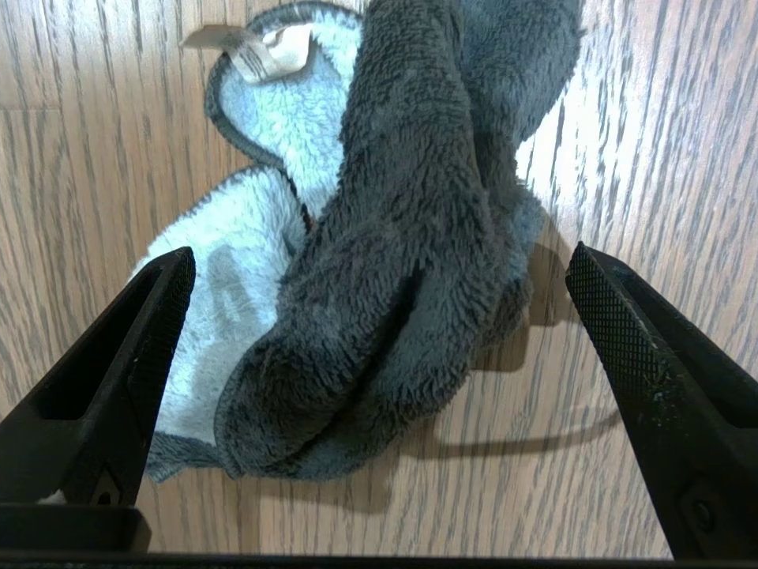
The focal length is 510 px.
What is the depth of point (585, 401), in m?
0.196
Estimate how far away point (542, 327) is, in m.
0.187
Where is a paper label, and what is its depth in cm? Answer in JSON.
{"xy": [269, 56], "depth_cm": 15.1}
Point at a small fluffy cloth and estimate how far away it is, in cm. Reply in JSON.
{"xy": [407, 289], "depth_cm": 10.9}
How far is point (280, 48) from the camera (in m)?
0.151
